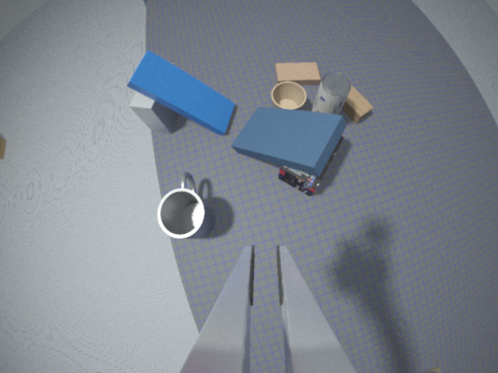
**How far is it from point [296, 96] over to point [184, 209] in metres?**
0.328

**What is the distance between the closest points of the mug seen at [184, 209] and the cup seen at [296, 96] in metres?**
0.209

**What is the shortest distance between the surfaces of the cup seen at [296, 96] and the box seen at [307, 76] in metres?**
0.035

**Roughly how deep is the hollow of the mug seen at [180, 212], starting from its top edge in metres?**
0.095

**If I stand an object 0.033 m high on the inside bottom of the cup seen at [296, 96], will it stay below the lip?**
yes

